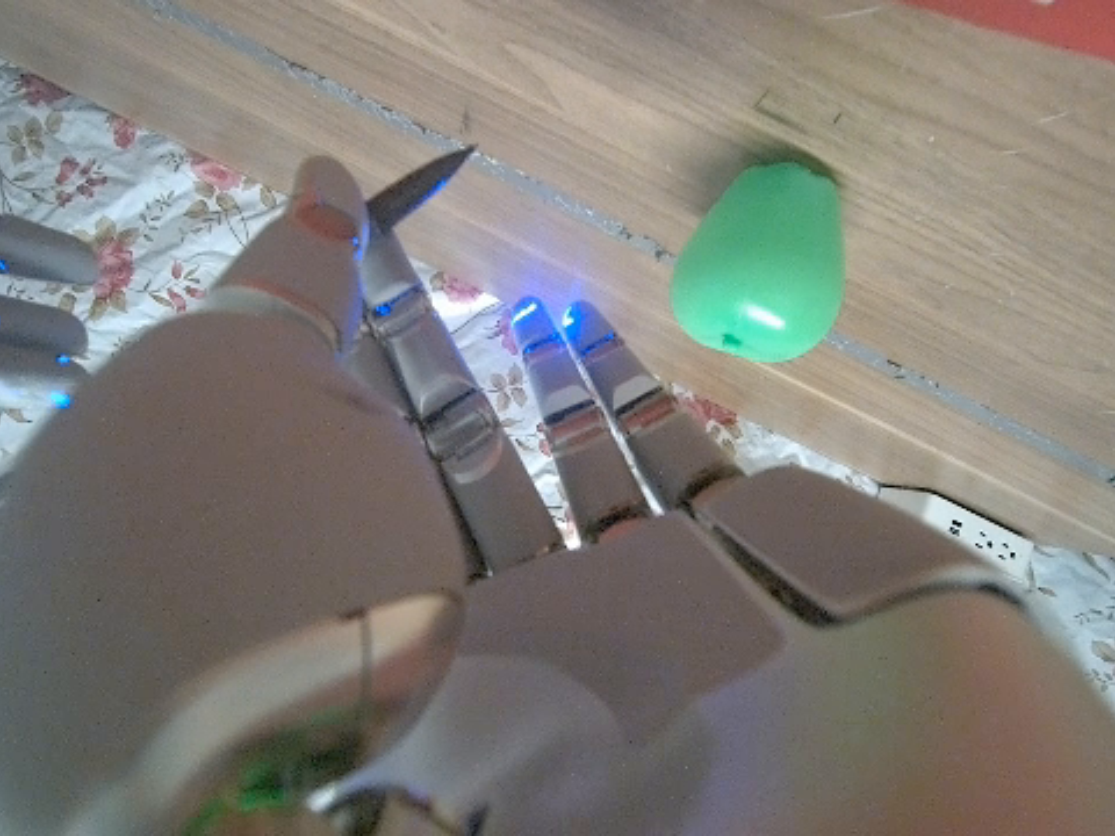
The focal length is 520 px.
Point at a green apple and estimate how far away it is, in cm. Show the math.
Pixel: (763, 261)
Edge pixels: (701, 228), (842, 299)
Span in pixels = sqrt((842 - 701)^2 + (299 - 228)^2) = 158 px
True span: about 6.2 cm
Depth = focal length * true span / span in pixels = 520 * 6.2 / 158 = 20.4 cm
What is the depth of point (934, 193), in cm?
20.3
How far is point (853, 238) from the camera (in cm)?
24.7
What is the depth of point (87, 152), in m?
0.56
